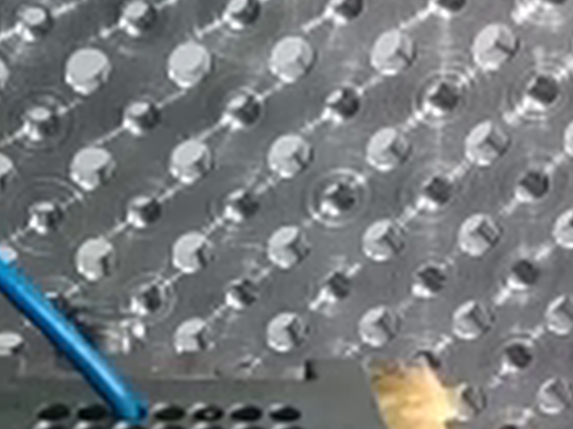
Prompt: Estimate how far from the lens point <311, 348> is.
Response: About 27.0 cm

Prompt: How far away from the viewer does point <199, 51> sit?
Response: About 24.0 cm

Prompt: please estimate depth for point <455, 96>
Response: About 25.5 cm

Prompt: Point <146, 142> — depth?
Response: About 24.5 cm

Prompt: What is the true 3D distance from point <311, 348> to point <146, 142>?
Response: About 6.0 cm

Prompt: how far away is point <360, 39> from the camera in this shot
Response: About 24.6 cm

Prompt: At what distance from the camera does point <426, 175> appear?
Response: About 26.0 cm

